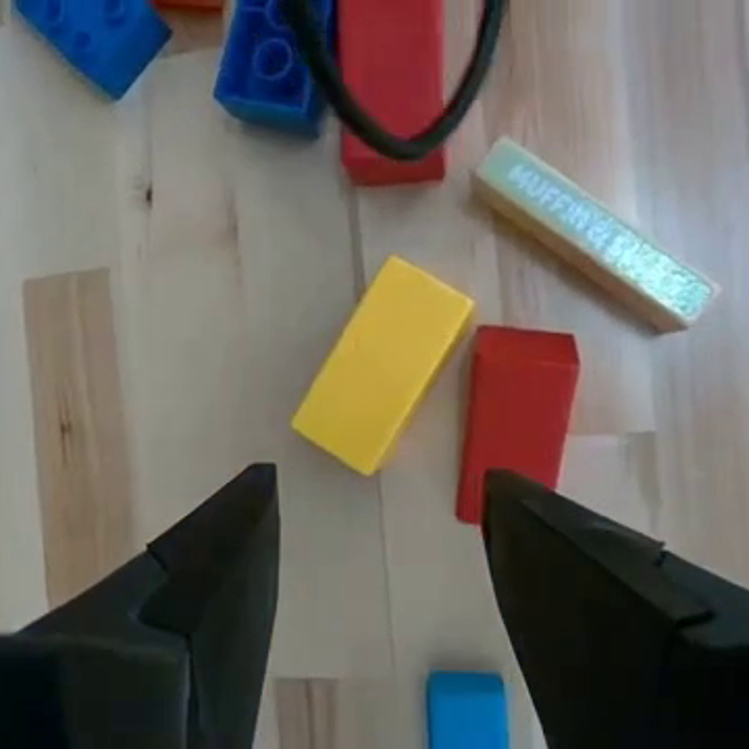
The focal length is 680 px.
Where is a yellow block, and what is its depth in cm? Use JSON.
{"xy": [408, 321], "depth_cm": 19.5}
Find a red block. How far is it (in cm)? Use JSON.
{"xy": [525, 360], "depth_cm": 19.8}
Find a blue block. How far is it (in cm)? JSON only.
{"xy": [109, 34], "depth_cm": 22.7}
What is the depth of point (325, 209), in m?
0.232
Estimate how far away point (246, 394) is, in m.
0.239
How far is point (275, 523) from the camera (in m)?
0.098
